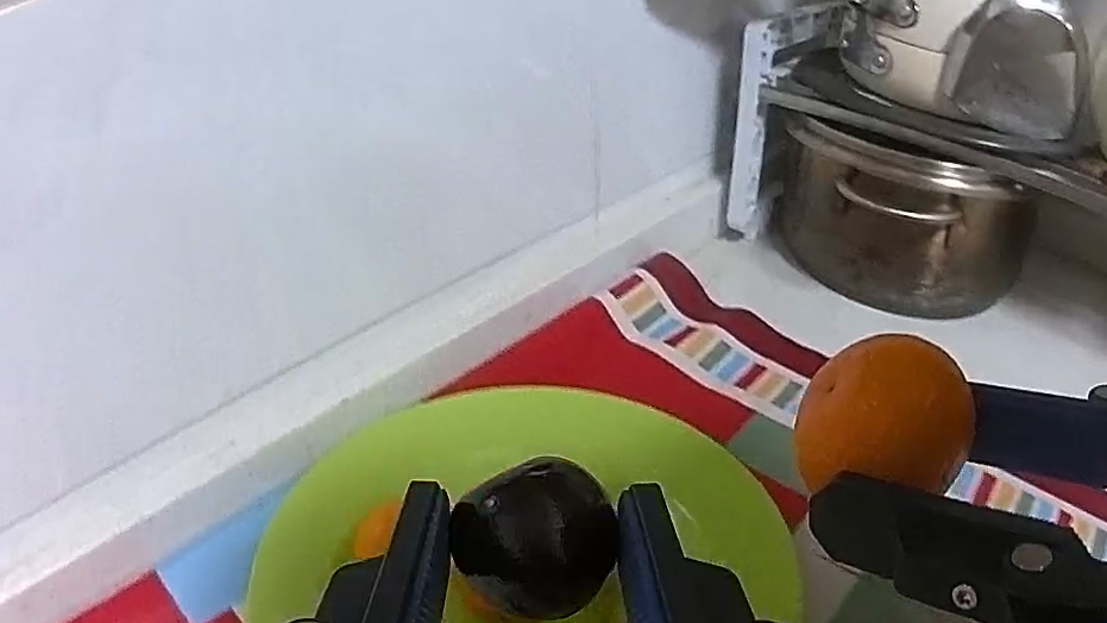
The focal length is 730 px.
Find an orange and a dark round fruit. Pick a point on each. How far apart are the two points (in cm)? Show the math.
Orange: at (887, 410), depth ≈ 12.7 cm
Dark round fruit: at (538, 539), depth ≈ 11.0 cm
Difference across the image ≈ 6.9 cm
Depth difference = 12.7 − 11.0 = 1.7 cm
Total distance = √(difference across the image² + depth difference²) = √(6.9² + 1.7²) = 7.1 cm
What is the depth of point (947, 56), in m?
0.362
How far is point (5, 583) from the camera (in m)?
0.223
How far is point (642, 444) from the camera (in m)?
0.330
